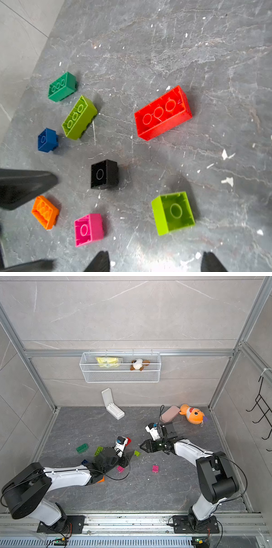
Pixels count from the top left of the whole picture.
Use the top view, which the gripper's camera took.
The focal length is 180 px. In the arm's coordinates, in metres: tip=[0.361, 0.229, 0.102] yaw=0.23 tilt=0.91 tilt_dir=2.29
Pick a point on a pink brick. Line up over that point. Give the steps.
Pink brick: pixel (88, 229)
Where the gripper would land: (209, 242)
Offset right in the picture ≈ -0.150 m
Offset up in the picture ≈ 0.006 m
Picture right, in the arm's axes = (cos(yaw), sin(yaw)) = (cos(0.23), sin(0.23)) = (0.974, 0.228)
Picture up, in the arm's axes = (-sin(yaw), cos(yaw)) = (-0.228, 0.974)
Move = offset right × picture right + offset up × picture up = -0.150 × (0.974, 0.228) + 0.006 × (-0.228, 0.974) = (-0.147, -0.028) m
Goal = tip + move = (0.361, 0.229) + (-0.147, -0.028) = (0.214, 0.201) m
Distance to move = √((-0.147)² + (-0.028)²) = 0.150 m
Lined up before moving (within 0.02 m)? 0.150 ≥ 0.02, so no
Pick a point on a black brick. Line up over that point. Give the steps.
Black brick: pixel (104, 174)
Where the gripper would land: (209, 242)
Offset right in the picture ≈ -0.125 m
Offset up in the picture ≈ 0.069 m
Picture right, in the arm's axes = (cos(yaw), sin(yaw)) = (cos(0.23), sin(0.23)) = (0.974, 0.228)
Picture up, in the arm's axes = (-sin(yaw), cos(yaw)) = (-0.228, 0.974)
Move = offset right × picture right + offset up × picture up = -0.125 × (0.974, 0.228) + 0.069 × (-0.228, 0.974) = (-0.137, 0.039) m
Goal = tip + move = (0.361, 0.229) + (-0.137, 0.039) = (0.224, 0.268) m
Distance to move = √((-0.137)² + 0.039²) = 0.142 m
Lined up before moving (within 0.02 m)? 0.142 ≥ 0.02, so no
